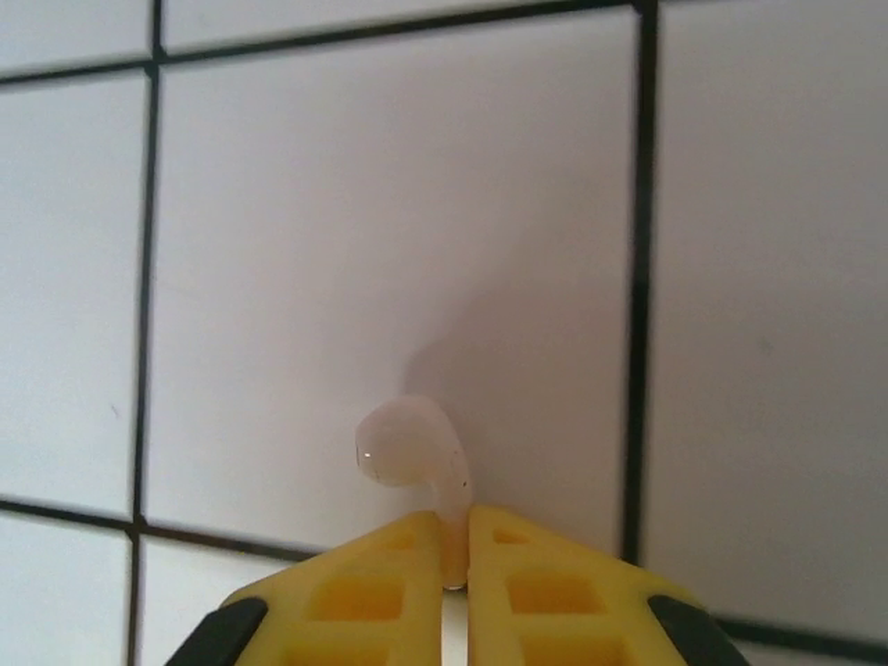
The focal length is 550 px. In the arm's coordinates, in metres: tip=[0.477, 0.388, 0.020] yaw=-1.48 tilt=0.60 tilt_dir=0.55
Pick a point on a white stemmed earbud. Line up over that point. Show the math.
White stemmed earbud: at (408, 444)
Spot straight below the gripper: (459, 537)
Offset right in the image: about -0.008 m
Offset up in the image: about 0.016 m
Image right, in the arm's axes = (cos(yaw), sin(yaw)) = (cos(-1.48), sin(-1.48)) = (0.091, -0.996)
Image up, in the arm's axes = (-sin(yaw), cos(yaw)) = (0.996, 0.091)
Move = offset right * image right + offset up * image up = -0.008 * (0.091, -0.996) + 0.016 * (0.996, 0.091) = (0.015, 0.009) m
New position = tip + move = (0.477, 0.388) + (0.015, 0.009) = (0.492, 0.397) m
Length of the move = sqrt(0.015^2 + 0.009^2) = 0.017 m
Lined up before moving (within 0.02 m)? 0.017 < 0.02, so yes
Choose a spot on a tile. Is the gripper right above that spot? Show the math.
Tile: at (72, 153)
Spot straight below the gripper: (459, 537)
Offset right in the image: about -0.086 m
Offset up in the image: about 0.079 m
Image right, in the arm's axes = (cos(yaw), sin(yaw)) = (cos(-1.48), sin(-1.48)) = (0.091, -0.996)
Image up, in the arm's axes = (-sin(yaw), cos(yaw)) = (0.996, 0.091)
Move = offset right * image right + offset up * image up = -0.086 * (0.091, -0.996) + 0.079 * (0.996, 0.091) = (0.071, 0.093) m
New position = tip + move = (0.477, 0.388) + (0.071, 0.093) = (0.548, 0.481) m
Length of the move = sqrt(0.071^2 + 0.093^2) = 0.117 m
Lined up (within 0.02 m)? 0.117 >= 0.02, so no
